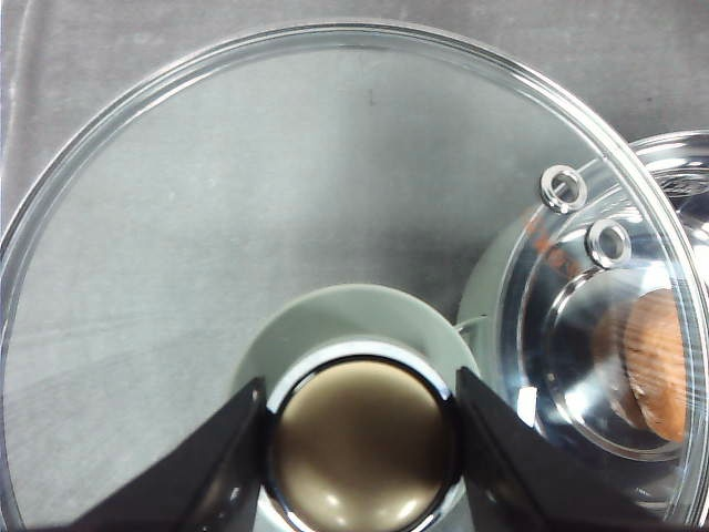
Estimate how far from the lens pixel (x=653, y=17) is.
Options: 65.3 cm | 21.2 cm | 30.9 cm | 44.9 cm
44.9 cm
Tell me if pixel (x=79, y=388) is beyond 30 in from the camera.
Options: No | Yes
No
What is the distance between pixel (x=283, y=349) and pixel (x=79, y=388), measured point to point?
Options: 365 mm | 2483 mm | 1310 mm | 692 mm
365 mm
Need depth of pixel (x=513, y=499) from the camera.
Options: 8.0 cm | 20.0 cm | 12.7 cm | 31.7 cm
8.0 cm
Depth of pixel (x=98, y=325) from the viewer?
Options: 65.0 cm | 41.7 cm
41.7 cm
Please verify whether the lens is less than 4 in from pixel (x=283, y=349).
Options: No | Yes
No
